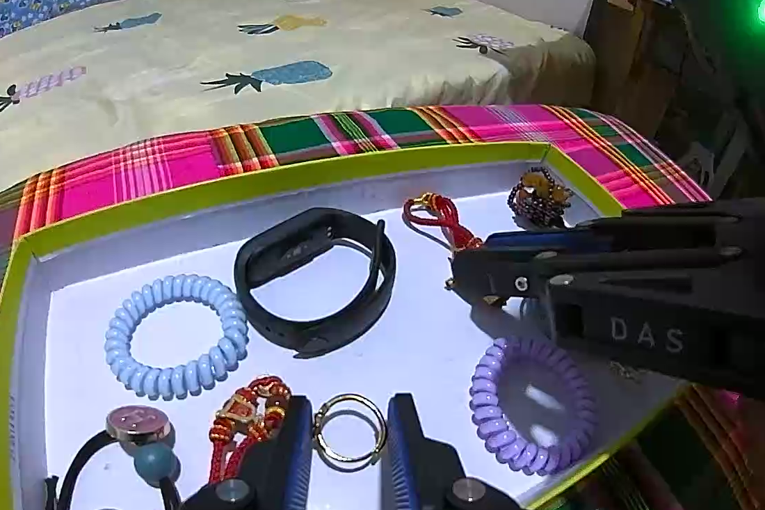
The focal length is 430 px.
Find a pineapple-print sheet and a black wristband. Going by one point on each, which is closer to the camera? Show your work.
Pineapple-print sheet: at (204, 53), depth ≈ 57.8 cm
Black wristband: at (285, 248), depth ≈ 16.8 cm
Compare the depths: 16.8 < 57.8
Closer to the camera: black wristband
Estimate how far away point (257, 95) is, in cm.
45.3
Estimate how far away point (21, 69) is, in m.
0.568
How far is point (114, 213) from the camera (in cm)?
15.4
